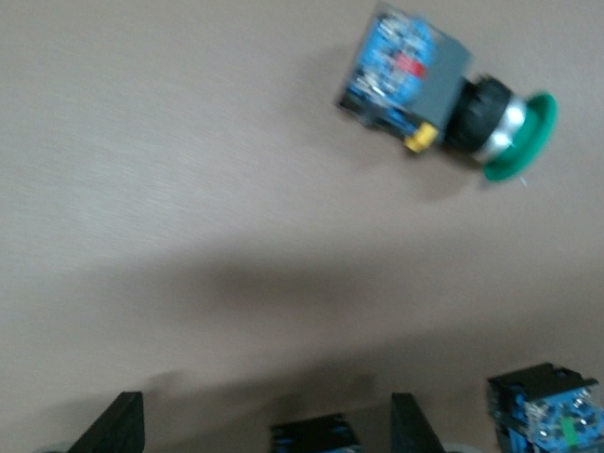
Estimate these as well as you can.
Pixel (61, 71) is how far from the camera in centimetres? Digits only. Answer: 16.8
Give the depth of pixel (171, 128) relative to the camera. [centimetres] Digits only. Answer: 17.4
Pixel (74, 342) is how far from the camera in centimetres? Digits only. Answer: 16.7
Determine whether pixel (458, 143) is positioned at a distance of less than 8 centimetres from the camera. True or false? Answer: false
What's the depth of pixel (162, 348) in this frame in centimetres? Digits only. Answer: 17.3
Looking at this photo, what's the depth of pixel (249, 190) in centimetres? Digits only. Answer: 18.0
